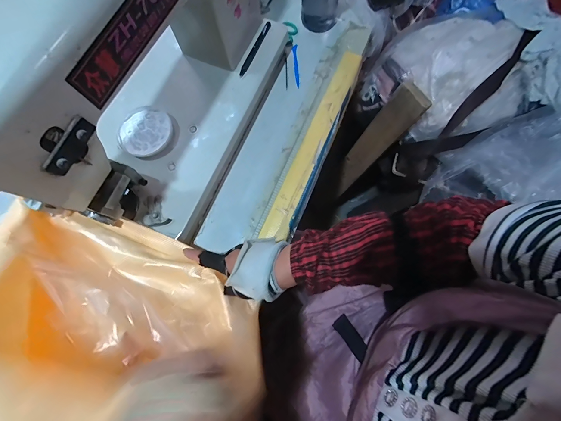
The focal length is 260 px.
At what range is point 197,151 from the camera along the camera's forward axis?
44.2cm

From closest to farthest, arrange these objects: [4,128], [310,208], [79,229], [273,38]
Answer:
1. [4,128]
2. [79,229]
3. [273,38]
4. [310,208]

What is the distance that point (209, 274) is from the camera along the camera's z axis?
1.279ft

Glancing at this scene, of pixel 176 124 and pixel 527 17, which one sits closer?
pixel 176 124

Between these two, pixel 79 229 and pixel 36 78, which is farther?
pixel 79 229

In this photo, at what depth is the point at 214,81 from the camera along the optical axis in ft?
1.55

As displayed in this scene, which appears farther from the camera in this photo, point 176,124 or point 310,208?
point 310,208

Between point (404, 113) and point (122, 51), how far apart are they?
0.53 m

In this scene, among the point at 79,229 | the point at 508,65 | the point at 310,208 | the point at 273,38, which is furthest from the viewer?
the point at 310,208

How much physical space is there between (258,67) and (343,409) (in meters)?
0.55

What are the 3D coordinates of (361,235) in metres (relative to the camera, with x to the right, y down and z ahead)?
(0.098, 0.030, 0.318)

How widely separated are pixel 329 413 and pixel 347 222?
0.893ft

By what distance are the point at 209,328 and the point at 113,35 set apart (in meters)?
0.34

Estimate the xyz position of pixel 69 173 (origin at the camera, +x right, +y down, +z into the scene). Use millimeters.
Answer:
(-215, -38, 271)

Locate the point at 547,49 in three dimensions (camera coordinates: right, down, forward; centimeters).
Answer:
(51.5, -31.1, 49.6)

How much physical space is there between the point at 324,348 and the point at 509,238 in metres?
0.31

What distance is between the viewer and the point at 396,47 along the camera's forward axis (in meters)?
0.60

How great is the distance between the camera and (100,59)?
25.1 centimetres

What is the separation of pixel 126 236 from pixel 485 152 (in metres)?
0.69

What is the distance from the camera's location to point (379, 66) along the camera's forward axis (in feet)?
2.04

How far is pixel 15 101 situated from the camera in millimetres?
207

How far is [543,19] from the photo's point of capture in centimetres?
51.3

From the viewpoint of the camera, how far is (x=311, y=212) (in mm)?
1191
